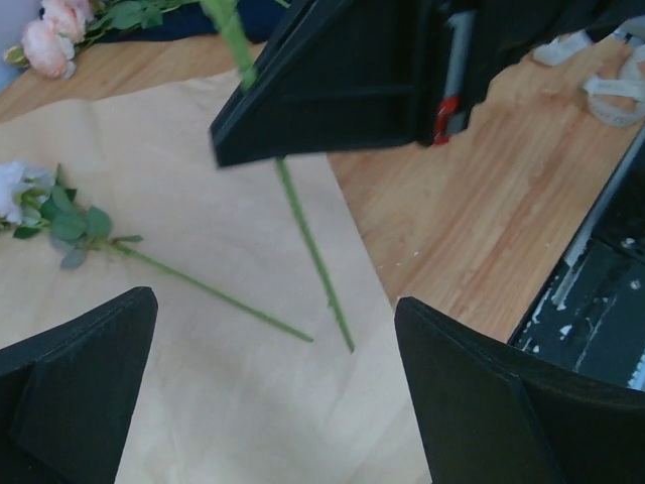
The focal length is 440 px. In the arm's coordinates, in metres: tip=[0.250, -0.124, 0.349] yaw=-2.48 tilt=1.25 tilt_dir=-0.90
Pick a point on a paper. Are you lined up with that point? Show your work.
Paper: at (269, 408)
Going straight down, the gripper lands at: (272, 381)
Offset right in the image ~ -0.002 m
Offset up in the image ~ -0.027 m
Image right, in the arm's axes = (cos(yaw), sin(yaw)) = (cos(-2.48), sin(-2.48)) = (-0.789, -0.614)
Image up, in the arm's axes = (-sin(yaw), cos(yaw)) = (0.614, -0.789)
Move = offset right * image right + offset up * image up = -0.002 * (-0.789, -0.614) + (-0.027) * (0.614, -0.789) = (-0.015, 0.023) m
New position = tip + move = (0.250, -0.124) + (-0.015, 0.023) = (0.235, -0.101) m
Length of the move = sqrt((-0.015)**2 + 0.023**2) = 0.027 m
Lined up (within 0.02 m)? 0.027 >= 0.02, so no
